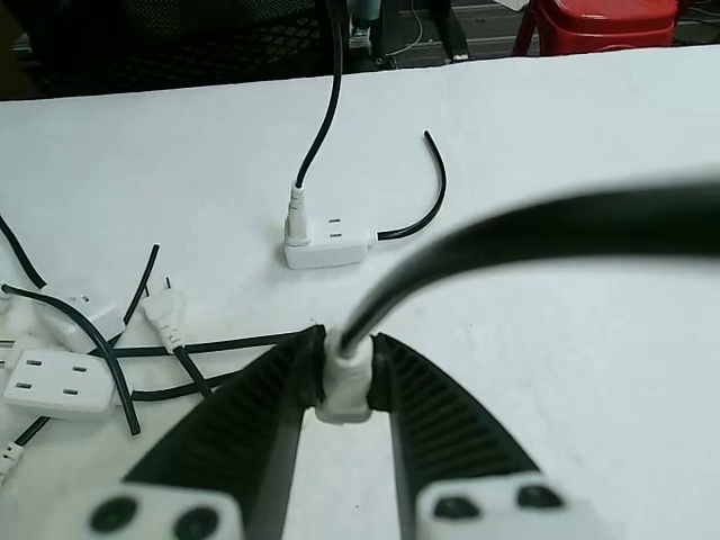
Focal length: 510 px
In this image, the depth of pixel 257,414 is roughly 0.10 metres.
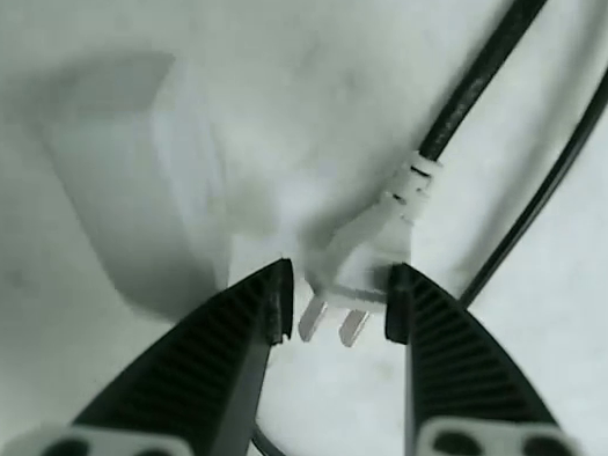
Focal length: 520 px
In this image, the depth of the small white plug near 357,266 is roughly 0.11 metres.
